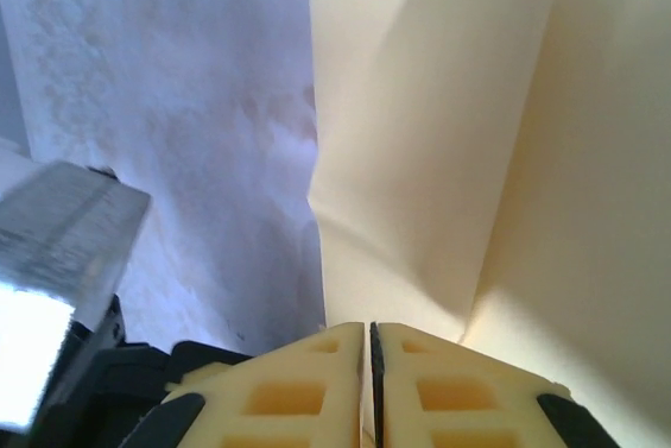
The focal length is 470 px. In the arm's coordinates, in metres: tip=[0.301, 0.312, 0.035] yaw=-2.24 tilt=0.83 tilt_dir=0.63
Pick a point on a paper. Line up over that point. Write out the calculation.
Paper: at (582, 175)
Spot straight below the gripper: (441, 304)
Offset right in the image ≈ 0.027 m
Offset up in the image ≈ 0.035 m
Image right, in the arm's axes = (cos(yaw), sin(yaw)) = (cos(-2.24), sin(-2.24)) = (-0.620, -0.784)
Image up, in the arm's axes = (-sin(yaw), cos(yaw)) = (0.784, -0.620)
Move = offset right × image right + offset up × image up = 0.027 × (-0.620, -0.784) + 0.035 × (0.784, -0.620) = (0.011, -0.043) m
Target = tip + move = (0.301, 0.312) + (0.011, -0.043) = (0.312, 0.269) m
Distance to move = √(0.011² + (-0.043)²) = 0.044 m
Lined up before the move (within 0.02 m)? 0.044 ≥ 0.02, so no
